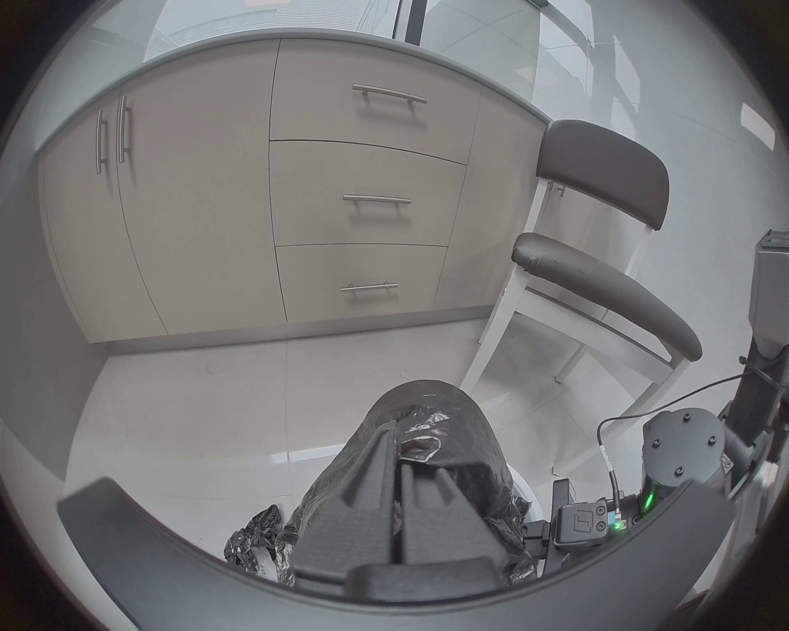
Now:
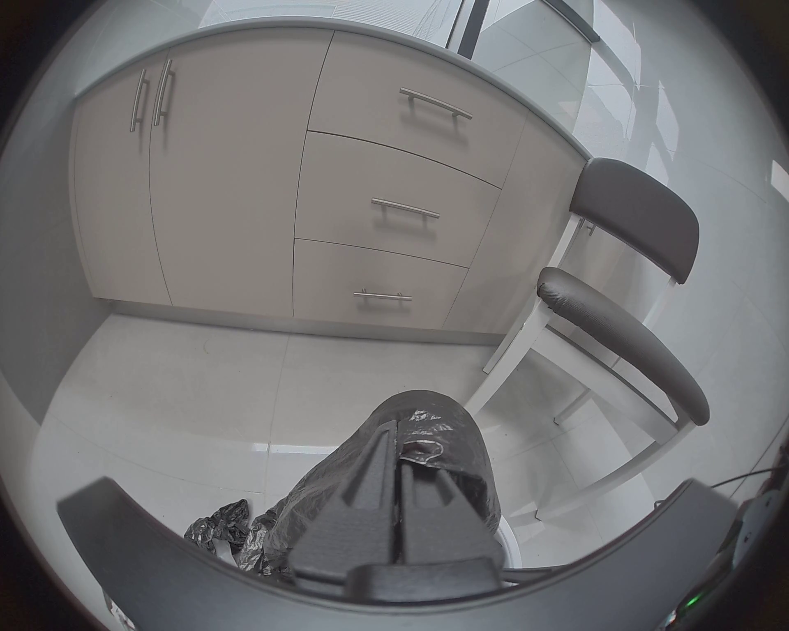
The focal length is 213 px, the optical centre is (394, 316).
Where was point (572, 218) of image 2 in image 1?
[541, 183]
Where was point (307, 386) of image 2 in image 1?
[313, 386]
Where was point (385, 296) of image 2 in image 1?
[372, 286]
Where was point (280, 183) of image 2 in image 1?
[252, 196]
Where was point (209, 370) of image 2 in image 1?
[216, 389]
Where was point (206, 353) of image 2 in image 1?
[209, 374]
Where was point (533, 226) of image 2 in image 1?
[503, 196]
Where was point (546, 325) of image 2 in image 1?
[527, 288]
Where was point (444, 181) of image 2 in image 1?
[409, 167]
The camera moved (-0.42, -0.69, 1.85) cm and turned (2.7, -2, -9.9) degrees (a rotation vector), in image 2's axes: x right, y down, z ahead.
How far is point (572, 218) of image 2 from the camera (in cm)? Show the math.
In image 1: (541, 183)
Lens distortion: too large to triangulate
Depth: about 43.5 cm
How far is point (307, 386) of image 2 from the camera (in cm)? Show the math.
In image 1: (313, 386)
Lens distortion: small
Corrected for the turn = (313, 386) rotated by (-2.7, 2, 9.9) degrees = (309, 382)
Shift in y = 382 - 386 = -4 px, too small to triangulate
Depth: about 51.6 cm
